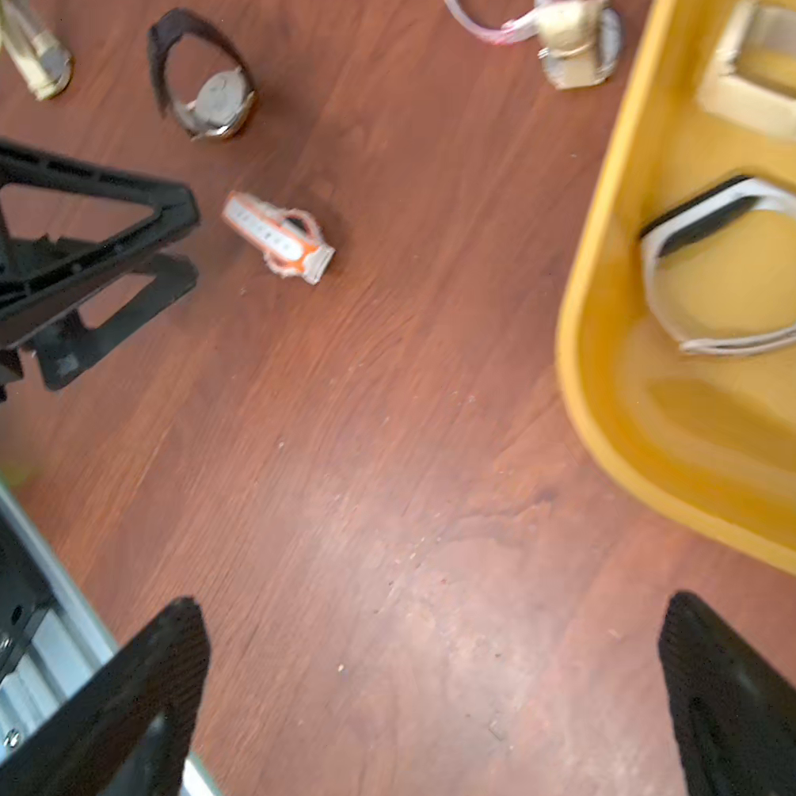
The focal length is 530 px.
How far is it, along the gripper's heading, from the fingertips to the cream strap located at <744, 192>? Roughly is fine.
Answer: Roughly 14 centimeters.
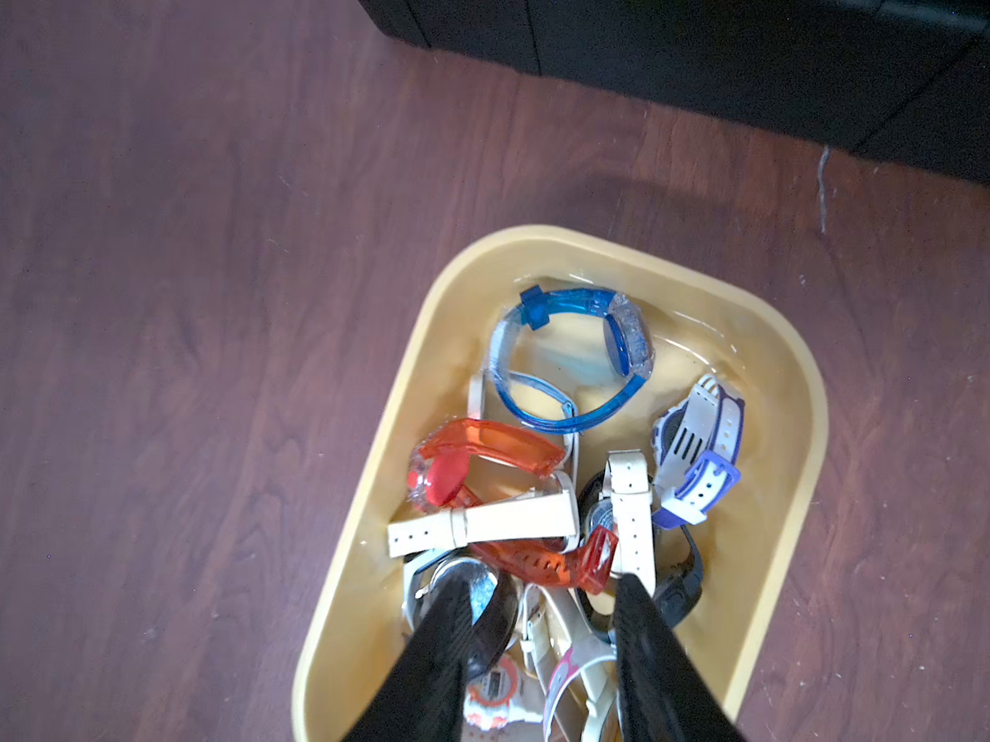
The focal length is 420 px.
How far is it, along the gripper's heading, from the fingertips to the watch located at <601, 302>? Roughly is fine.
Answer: Roughly 14 centimeters.
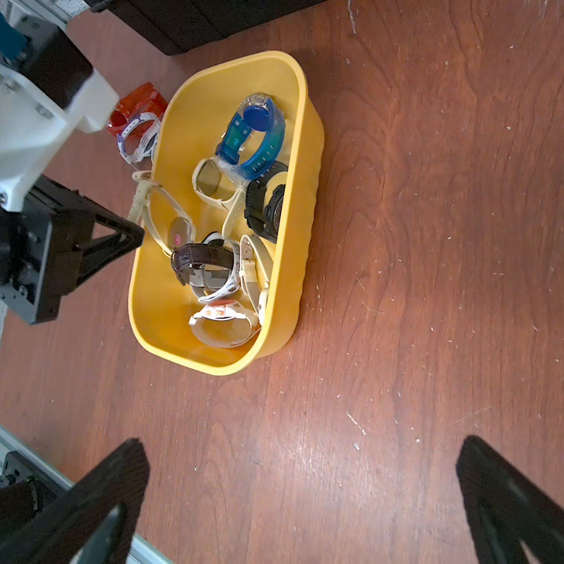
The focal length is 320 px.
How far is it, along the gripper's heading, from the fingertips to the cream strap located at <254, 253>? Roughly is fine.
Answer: Roughly 23 centimeters.
